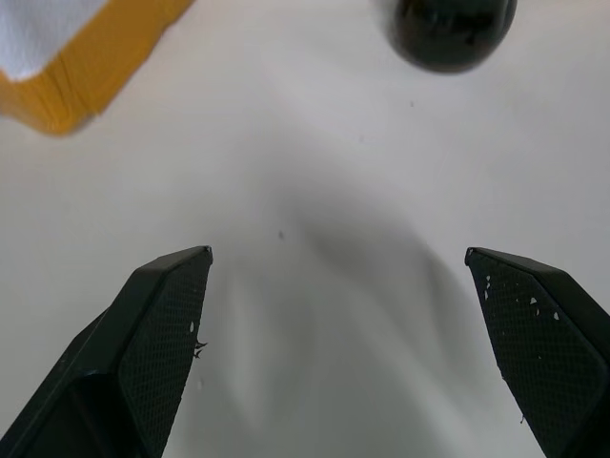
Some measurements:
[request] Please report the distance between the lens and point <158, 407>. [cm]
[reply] 6.9 cm
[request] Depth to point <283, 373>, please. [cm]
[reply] 12.4 cm
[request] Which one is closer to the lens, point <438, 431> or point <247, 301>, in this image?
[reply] Point <438, 431>
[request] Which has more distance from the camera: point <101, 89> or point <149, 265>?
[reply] Point <101, 89>
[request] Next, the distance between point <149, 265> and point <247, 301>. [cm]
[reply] 5.9 cm
